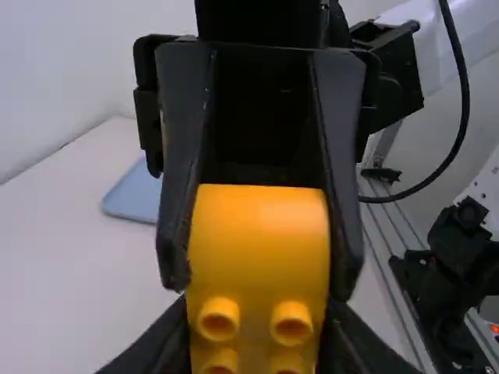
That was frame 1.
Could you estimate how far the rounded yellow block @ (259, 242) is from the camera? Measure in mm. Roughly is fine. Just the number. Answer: 66
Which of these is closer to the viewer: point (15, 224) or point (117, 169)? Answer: point (15, 224)
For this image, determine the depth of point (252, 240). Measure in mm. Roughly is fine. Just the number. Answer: 66
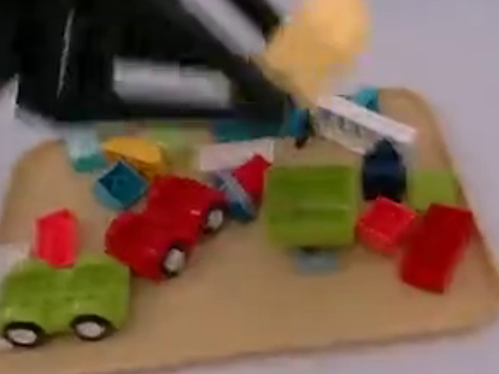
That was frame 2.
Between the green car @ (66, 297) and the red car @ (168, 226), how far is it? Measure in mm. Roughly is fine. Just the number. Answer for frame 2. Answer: 90
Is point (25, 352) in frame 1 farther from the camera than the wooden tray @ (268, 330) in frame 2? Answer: nope
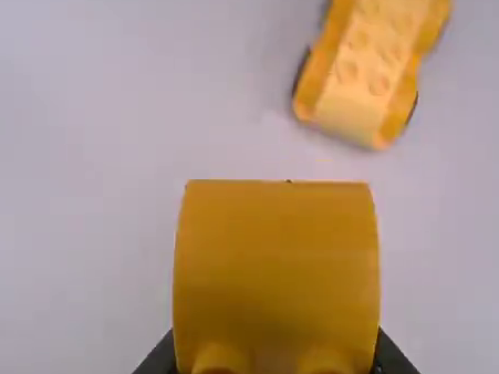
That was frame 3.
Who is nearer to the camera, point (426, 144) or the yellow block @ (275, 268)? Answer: yellow block @ (275, 268)
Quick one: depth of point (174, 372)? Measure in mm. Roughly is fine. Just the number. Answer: 71
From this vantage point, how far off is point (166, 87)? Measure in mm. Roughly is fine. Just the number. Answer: 242
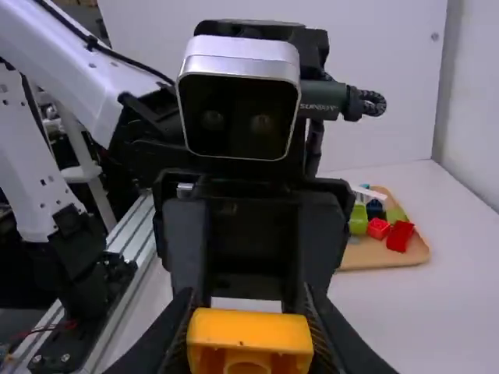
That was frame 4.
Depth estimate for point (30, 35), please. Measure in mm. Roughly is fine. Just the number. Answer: 232
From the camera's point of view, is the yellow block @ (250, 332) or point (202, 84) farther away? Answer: point (202, 84)
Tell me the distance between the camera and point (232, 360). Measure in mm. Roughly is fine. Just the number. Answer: 75
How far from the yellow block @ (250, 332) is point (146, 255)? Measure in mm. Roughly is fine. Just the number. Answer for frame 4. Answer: 553
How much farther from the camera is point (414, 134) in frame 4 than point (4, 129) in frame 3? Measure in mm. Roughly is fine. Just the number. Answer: 553
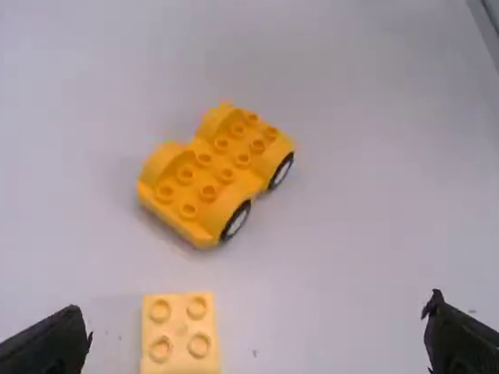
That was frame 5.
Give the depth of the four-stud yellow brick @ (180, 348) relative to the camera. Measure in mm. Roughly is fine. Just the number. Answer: 144
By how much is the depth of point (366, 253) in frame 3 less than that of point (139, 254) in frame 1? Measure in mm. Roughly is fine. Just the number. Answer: 394
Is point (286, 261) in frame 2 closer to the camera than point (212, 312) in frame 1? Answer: nope
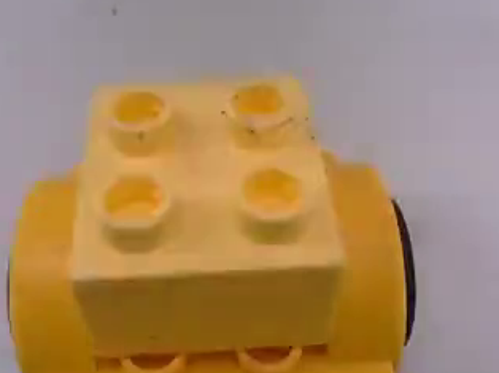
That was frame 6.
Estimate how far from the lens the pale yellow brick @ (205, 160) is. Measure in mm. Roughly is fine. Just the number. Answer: 85
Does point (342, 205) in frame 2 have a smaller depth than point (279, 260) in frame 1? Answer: nope
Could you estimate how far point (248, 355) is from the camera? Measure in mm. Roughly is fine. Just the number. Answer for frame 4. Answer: 75
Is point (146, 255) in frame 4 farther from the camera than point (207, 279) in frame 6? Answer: yep
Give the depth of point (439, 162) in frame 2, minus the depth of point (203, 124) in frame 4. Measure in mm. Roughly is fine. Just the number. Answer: 437
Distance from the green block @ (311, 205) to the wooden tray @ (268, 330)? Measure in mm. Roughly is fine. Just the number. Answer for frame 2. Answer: 95
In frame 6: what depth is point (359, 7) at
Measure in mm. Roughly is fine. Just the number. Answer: 169
